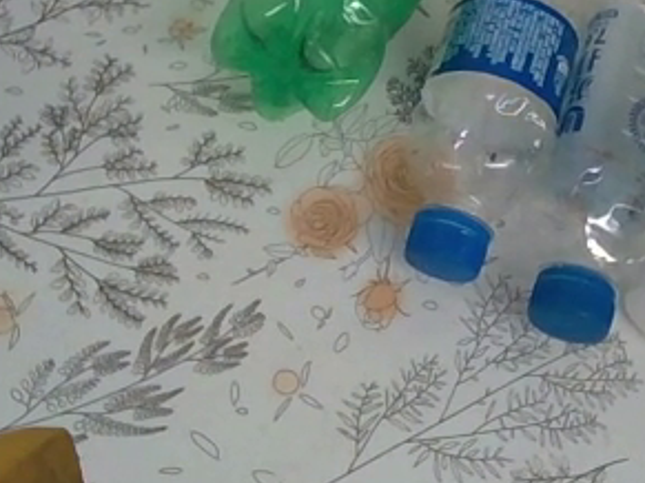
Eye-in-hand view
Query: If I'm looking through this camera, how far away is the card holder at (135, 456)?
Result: I can't tell, because I don't see any card holder.
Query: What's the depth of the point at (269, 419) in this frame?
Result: 0.322m.
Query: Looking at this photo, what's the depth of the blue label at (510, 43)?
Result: 0.332m.
